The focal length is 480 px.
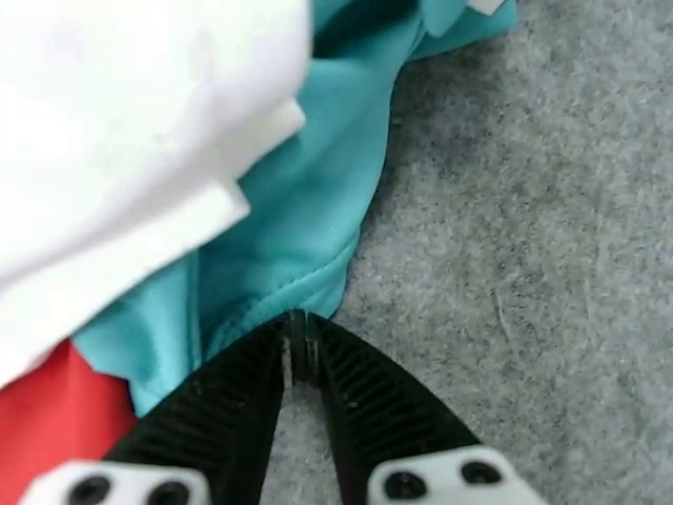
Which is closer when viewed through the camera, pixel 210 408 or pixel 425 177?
pixel 210 408

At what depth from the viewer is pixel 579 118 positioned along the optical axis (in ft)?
0.495

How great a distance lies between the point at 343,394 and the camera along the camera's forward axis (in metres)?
0.097

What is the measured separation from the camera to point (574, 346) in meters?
0.151

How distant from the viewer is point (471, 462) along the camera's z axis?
7.7 cm

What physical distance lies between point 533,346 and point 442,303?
0.033 metres

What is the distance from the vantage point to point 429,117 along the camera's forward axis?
14.3cm

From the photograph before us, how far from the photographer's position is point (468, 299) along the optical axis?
14.6 cm

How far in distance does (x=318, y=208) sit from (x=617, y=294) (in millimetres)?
106

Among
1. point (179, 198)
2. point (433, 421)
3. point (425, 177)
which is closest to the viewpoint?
point (179, 198)

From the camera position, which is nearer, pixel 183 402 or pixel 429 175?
pixel 183 402

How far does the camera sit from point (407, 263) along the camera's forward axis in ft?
0.468

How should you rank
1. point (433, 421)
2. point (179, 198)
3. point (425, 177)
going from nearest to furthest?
point (179, 198) → point (433, 421) → point (425, 177)

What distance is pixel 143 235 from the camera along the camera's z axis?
0.065 meters

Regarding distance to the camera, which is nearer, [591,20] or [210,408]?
[210,408]

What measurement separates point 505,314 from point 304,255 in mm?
69

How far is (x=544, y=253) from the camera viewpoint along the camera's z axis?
0.149m

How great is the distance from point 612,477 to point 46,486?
16.3 cm

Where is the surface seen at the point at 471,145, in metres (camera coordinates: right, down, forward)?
(0.045, -0.031, 0.145)

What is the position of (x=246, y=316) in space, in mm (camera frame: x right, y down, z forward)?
(-20, 18, 125)

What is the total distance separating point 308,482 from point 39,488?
3.36 inches

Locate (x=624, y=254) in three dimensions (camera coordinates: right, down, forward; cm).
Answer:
(9.7, 0.2, 15.4)
